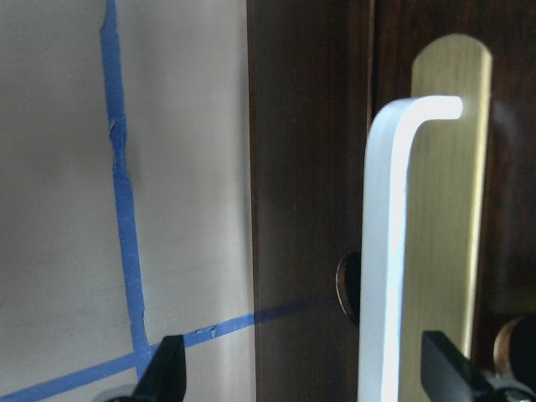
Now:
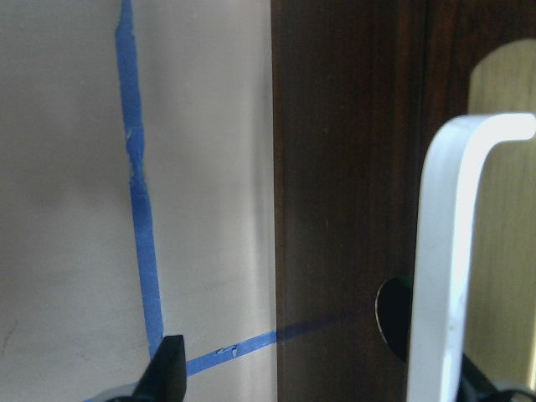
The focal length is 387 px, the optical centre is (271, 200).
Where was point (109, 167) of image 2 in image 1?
[93, 154]
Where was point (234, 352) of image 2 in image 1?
[213, 332]
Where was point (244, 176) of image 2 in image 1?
[221, 166]
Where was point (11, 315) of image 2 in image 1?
[0, 290]
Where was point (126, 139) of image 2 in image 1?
[110, 129]
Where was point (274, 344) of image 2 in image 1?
[251, 326]
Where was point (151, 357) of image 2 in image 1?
[132, 334]
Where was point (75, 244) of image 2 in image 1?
[61, 226]
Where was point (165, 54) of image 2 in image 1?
[146, 51]
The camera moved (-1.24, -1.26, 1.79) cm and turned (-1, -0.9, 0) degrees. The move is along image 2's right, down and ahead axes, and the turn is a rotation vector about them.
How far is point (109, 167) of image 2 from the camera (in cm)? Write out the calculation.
In image 1: (93, 154)
Lens distortion: small
Without the rotation = (93, 154) rotated by (1, 0.9, 0) degrees = (100, 147)
Parallax in y = 147 - 167 = -20 px
Pixels from centre = 147 - 200 = -53 px
Depth = (focal length * move down - pixels from centre * move ahead) / parallax = (387 * (-1.26) - (-53) * 1.79) / (-20) = (-487.62 - (-94.87)) / (-20) = -392.75 / (-20) = 19.6 cm
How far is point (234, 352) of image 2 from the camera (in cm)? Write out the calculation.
In image 1: (213, 332)
Lens distortion: small
Without the rotation = (213, 332) rotated by (1, 0.9, 0) degrees = (220, 324)
Parallax in y = 324 - 352 = -28 px
Pixels from centre = 324 - 200 = 124 px
Depth = (focal length * move down - pixels from centre * move ahead) / parallax = (387 * (-1.26) - 124 * 1.79) / (-28) = (-487.62 - 221.96) / (-28) = -709.58 / (-28) = 25.3 cm
